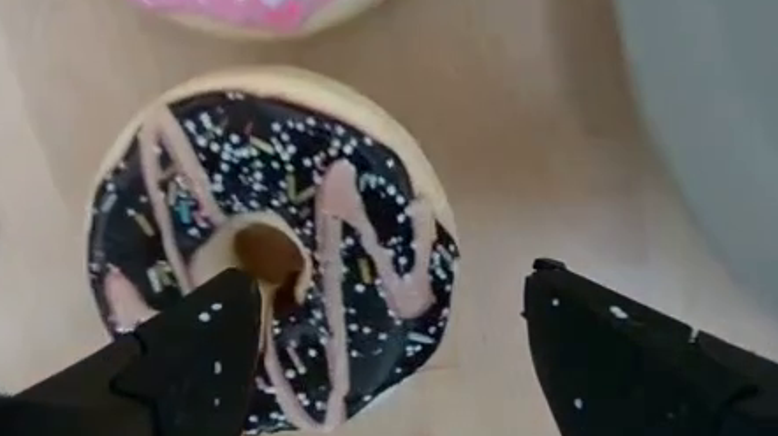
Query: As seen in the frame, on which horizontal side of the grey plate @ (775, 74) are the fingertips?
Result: left
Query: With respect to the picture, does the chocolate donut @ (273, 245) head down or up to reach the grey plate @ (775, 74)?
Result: up
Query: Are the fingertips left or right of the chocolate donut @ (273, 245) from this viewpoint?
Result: right
